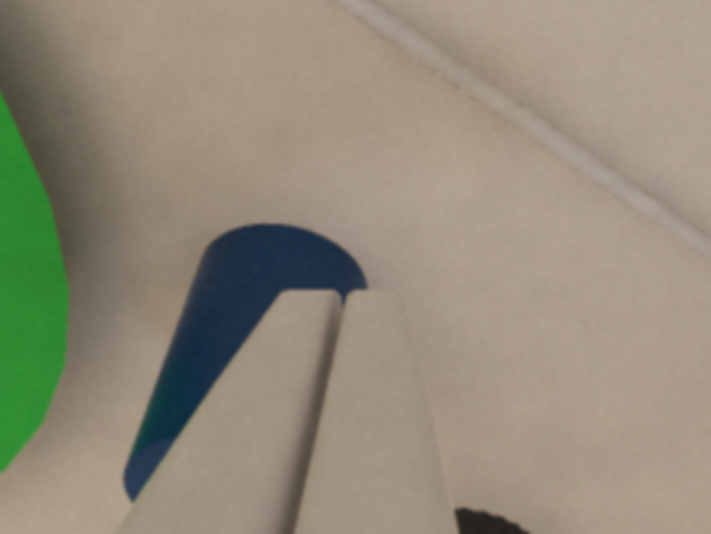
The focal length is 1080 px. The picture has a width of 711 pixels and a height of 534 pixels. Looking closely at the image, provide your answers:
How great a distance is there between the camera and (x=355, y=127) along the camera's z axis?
0.19 meters

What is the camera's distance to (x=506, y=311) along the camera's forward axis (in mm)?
215

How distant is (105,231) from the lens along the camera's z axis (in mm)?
215

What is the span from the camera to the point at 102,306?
0.23 m

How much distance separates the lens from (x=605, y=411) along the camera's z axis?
23.3 centimetres

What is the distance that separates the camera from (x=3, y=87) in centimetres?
19.4

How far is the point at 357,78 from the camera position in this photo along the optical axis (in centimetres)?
18.0
